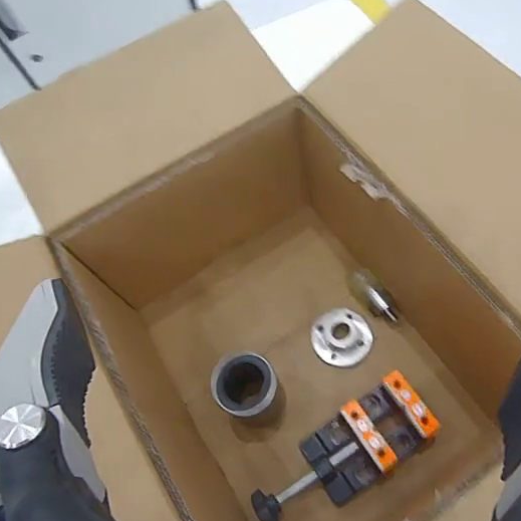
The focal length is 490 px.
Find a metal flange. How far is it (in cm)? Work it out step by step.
Location: (340, 336)
Edge pixels: (315, 352), (369, 325)
Size in pixels = sqrt((369 - 315)^2 + (352 - 325)^2) = 60 px
Actual size ≈ 5.6 cm
Depth = focal length * actual size / size in pixels = 490 * 5.6 / 60 = 45.7 cm
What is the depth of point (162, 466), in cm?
30.5
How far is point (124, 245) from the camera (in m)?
0.415
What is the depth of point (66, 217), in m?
0.366
